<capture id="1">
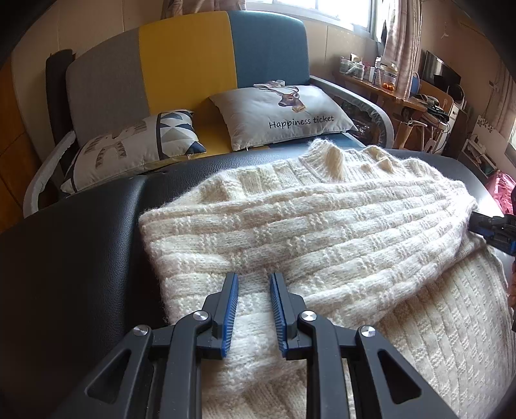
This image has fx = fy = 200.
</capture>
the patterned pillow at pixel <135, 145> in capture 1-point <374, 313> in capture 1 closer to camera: point <374, 313> in capture 1
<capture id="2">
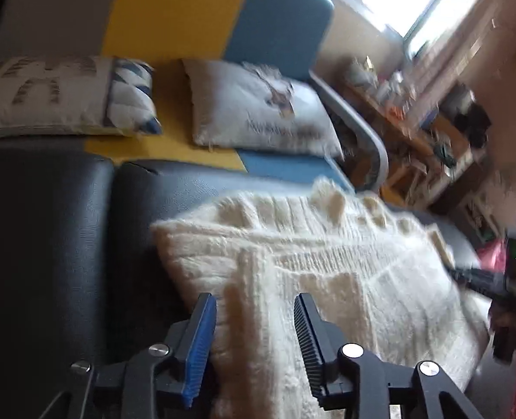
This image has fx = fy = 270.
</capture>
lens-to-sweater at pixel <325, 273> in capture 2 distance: 19.9 cm
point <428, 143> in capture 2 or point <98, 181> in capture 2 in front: point <98, 181> in capture 2
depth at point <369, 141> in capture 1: 99.7 cm
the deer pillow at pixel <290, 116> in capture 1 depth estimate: 61.1 cm
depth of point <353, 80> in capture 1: 86.8 cm
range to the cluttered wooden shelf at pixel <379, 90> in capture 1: 73.3 cm
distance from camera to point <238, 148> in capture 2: 69.9 cm
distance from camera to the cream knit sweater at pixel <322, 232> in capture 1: 13.4 cm
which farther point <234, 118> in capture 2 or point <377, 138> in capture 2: point <377, 138> in capture 2
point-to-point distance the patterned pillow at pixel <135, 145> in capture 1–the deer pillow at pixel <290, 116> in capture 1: 51.8 cm
